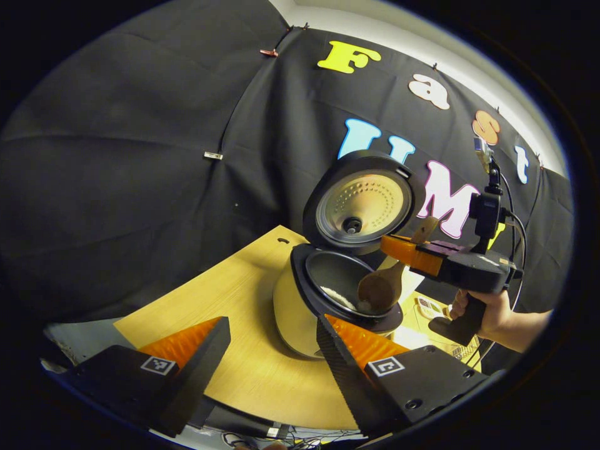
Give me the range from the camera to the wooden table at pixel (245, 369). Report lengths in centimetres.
~22.7 cm
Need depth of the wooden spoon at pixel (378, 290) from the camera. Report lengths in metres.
~0.304 m
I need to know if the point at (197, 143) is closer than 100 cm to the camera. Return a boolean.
true
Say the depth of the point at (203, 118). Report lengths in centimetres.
~62.8 cm
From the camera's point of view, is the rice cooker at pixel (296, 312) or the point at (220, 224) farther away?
the point at (220, 224)
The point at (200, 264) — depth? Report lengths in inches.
~36.6 in
